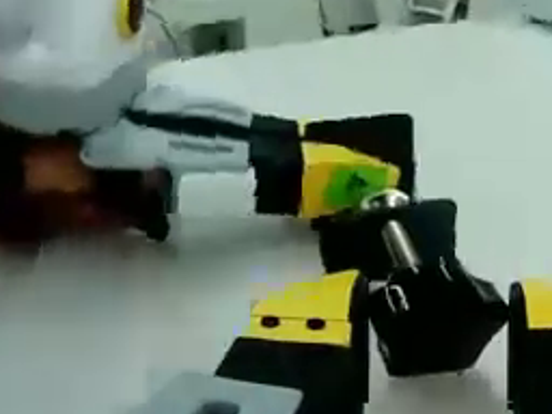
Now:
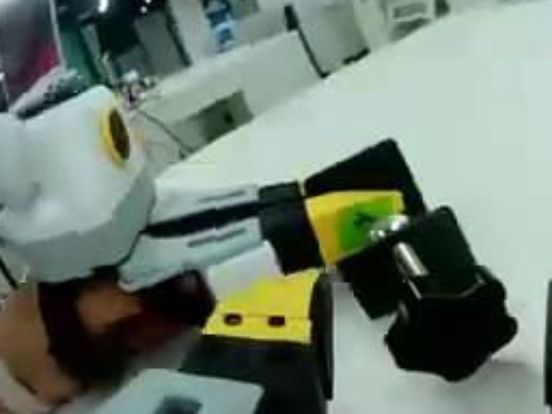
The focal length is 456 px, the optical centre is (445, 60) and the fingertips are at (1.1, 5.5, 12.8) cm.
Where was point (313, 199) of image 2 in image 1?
[311, 145]
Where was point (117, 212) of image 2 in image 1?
[104, 83]
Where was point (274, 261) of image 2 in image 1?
[253, 192]
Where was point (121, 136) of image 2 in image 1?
[136, 10]
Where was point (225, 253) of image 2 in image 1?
[205, 165]
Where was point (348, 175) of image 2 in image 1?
[352, 134]
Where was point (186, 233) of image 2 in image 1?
[169, 132]
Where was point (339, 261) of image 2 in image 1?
[319, 217]
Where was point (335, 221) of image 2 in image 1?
[329, 174]
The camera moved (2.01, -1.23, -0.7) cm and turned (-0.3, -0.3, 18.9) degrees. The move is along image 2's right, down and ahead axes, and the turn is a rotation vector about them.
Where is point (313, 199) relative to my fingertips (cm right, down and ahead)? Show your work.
In image 1: (311, 145)
Lens distortion: too large to triangulate
Estimated depth: about 19.0 cm
Right of the camera: about -5.8 cm
Down from the camera: about 6.2 cm
From the fingertips = (right, down, depth) - fingertips = (-5.8, 6.2, 19.0) - (1.1, 5.5, 12.8) = (-6.9, 0.7, 6.2) cm
Would the fingertips close on that exact spot? no
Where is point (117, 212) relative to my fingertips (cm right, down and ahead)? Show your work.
In image 1: (104, 83)
Lens distortion: too large to triangulate
Estimated depth: about 13.9 cm
Right of the camera: about -13.0 cm
Down from the camera: about 6.1 cm
From the fingertips = (right, down, depth) - fingertips = (-13.0, 6.1, 13.9) - (1.1, 5.5, 12.8) = (-14.1, 0.6, 1.1) cm
Would the fingertips close on that exact spot? no
